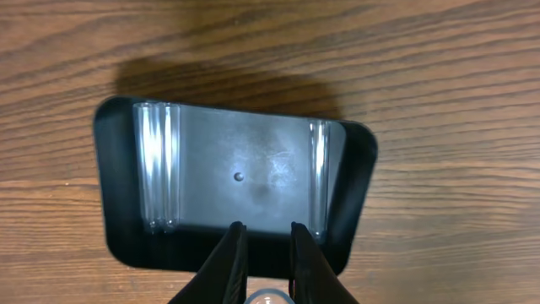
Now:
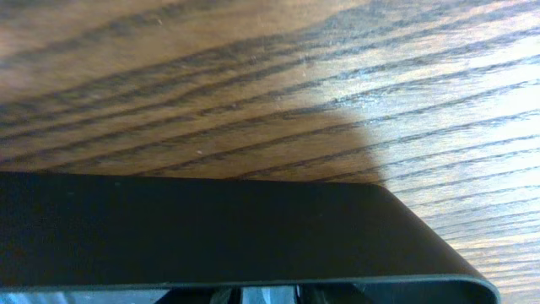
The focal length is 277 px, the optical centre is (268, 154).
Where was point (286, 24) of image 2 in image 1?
[299, 40]
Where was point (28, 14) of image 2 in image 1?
[210, 31]
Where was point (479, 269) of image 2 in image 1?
[408, 190]
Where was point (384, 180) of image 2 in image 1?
[343, 116]
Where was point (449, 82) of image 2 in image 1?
[366, 67]
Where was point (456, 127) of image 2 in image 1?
[374, 90]
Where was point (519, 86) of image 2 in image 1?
[398, 72]
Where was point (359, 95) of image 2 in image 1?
[328, 70]
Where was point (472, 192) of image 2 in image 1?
[390, 129]
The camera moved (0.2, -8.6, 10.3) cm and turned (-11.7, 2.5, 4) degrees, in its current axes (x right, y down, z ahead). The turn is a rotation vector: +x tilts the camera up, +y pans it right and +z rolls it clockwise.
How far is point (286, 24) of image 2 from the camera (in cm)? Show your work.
Same point in image 1: (299, 40)
Lens distortion: small
Without the rotation = (299, 40) rotated by (11.7, -2.5, -4) degrees = (279, -34)
Disparity in y = -34 - 24 = -58 px
Pixels from centre = -34 - 154 = -188 px
Depth = (focal length * move down - pixels from centre * move ahead) / disparity = (277 * (-8.6) - (-188) * 10.3) / (-58) = (-2382.2 - (-1936.4)) / (-58) = -445.8 / (-58) = 7.7 cm
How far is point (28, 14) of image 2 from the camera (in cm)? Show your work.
Same point in image 1: (210, 31)
Lens distortion: small
Without the rotation = (210, 31) rotated by (11.7, -2.5, -4) degrees = (177, -41)
Disparity in x = 177 - 28 = 149 px
Pixels from centre = 177 - 268 = -91 px
Depth = (focal length * move right - pixels from centre * move ahead) / disparity = (277 * 0.2 - (-91) * 10.3) / 149 = (55.4 - (-937.3)) / 149 = 992.7 / 149 = 6.7 cm
